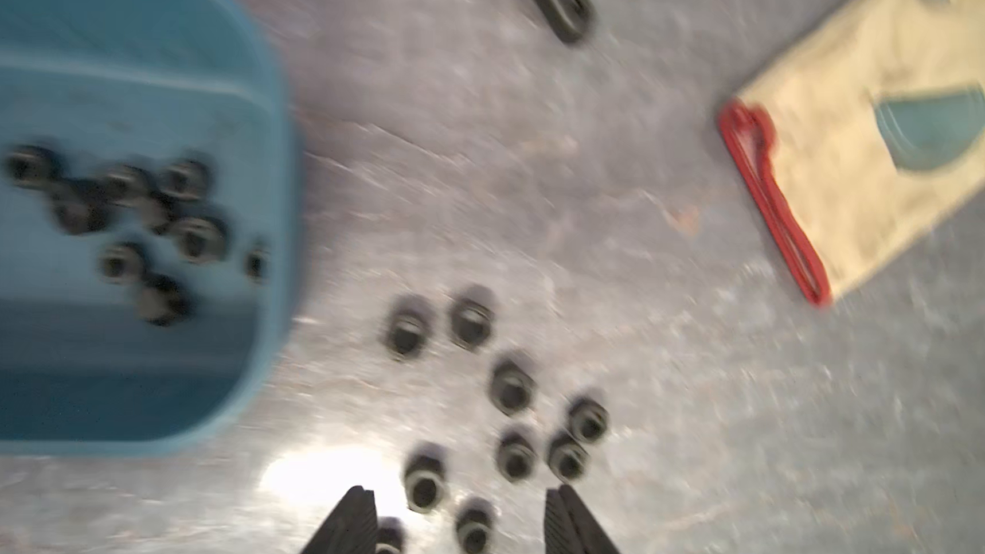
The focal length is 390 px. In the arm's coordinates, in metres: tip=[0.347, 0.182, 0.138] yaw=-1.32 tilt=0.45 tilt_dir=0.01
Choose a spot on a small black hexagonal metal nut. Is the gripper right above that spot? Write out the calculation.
Small black hexagonal metal nut: at (513, 385)
Going straight down, the gripper lands at: (432, 382)
Gap right in the picture ≈ 0.044 m
Gap up in the picture ≈ 0.000 m
Picture right, in the arm's axes = (cos(yaw), sin(yaw)) = (cos(-1.32), sin(-1.32)) = (0.248, -0.969)
Picture up, in the arm's axes = (-sin(yaw), cos(yaw)) = (0.969, 0.248)
Move = gap right × picture right + gap up × picture up = 0.044 × (0.248, -0.969) + 0.000 × (0.969, 0.248) = (0.011, -0.043) m
New position = tip + move = (0.347, 0.182) + (0.011, -0.043) = (0.358, 0.139) m
Distance to move = √(0.011² + (-0.043)²) = 0.044 m
Lined up (within 0.02 m)? 0.044 ≥ 0.02, so no
